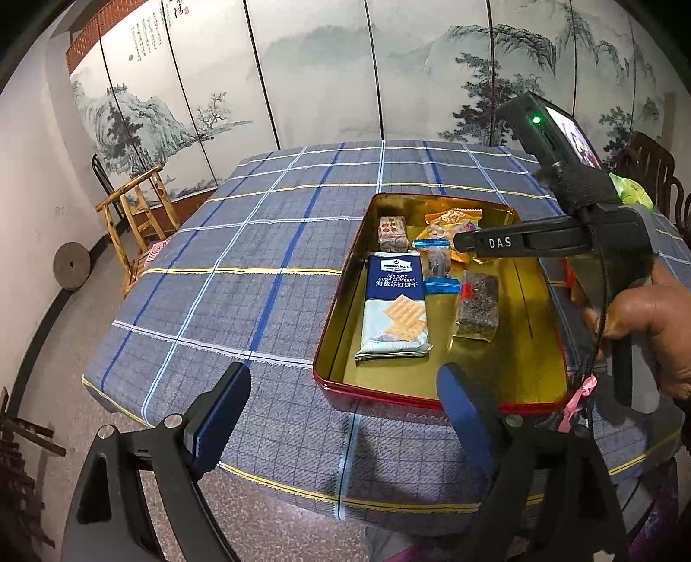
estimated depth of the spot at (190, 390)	21.2 cm
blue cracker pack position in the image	(395, 302)
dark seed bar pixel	(477, 309)
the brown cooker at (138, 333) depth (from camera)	No brown cooker in view
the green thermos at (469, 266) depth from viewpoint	Not in view
